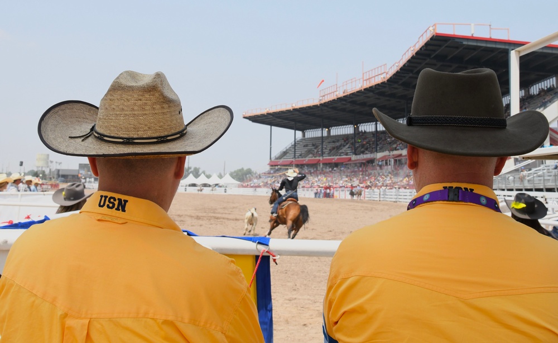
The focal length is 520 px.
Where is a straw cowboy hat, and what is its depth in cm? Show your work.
Pixel: (130, 123)
Edges: (38, 126), (231, 118)
Size in the image = √((231 - 38)² + (126 - 118)²) = 193 px
Physical size ≈ 36.1 cm
Distance = focal length × physical size / size in the image = 520 × 36.1 / 193 = 97.3 cm
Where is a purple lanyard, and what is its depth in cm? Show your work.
Pixel: (455, 197)
Edges: (412, 199), (497, 201)
Size in the image = √((497 - 412)² + (201 - 199)²) = 85 px
Physical size ≈ 15.5 cm
Distance = focal length × physical size / size in the image = 520 × 15.5 / 85 = 94.8 cm
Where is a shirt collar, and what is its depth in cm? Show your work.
Pixel: (128, 210)
Edges: (85, 202), (181, 230)
Size in the image = √((181 - 85)² + (230 - 202)²) = 100 px
Physical size ≈ 17.5 cm
Distance = focal length × physical size / size in the image = 520 × 17.5 / 100 = 91.0 cm
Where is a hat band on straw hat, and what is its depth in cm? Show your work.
Pixel: (133, 139)
Edges: (68, 137), (183, 136)
Size in the image = √((183 - 68)² + (137 - 136)²) = 115 px
Physical size ≈ 21.0 cm
Distance = focal length × physical size / size in the image = 520 × 21.0 / 115 = 95.0 cm
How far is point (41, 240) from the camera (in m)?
0.862
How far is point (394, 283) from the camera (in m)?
0.861
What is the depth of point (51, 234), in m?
0.865
